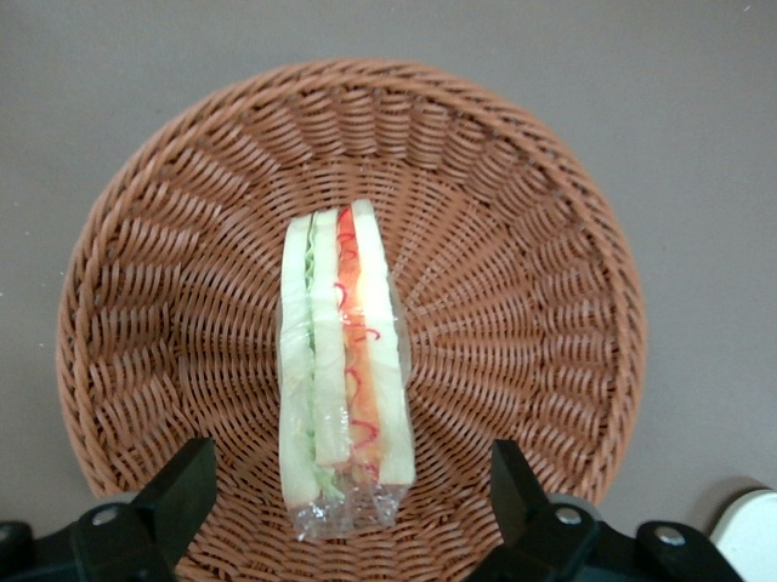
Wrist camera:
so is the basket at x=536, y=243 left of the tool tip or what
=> nope
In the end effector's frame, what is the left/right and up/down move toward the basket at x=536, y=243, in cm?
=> right by 9.6 cm, up by 6.5 cm
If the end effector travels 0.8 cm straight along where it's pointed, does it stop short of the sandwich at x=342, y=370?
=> yep
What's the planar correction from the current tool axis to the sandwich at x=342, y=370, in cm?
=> left by 0.6 cm, up by 2.2 cm
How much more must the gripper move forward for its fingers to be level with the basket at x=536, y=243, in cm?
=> 11.9 cm
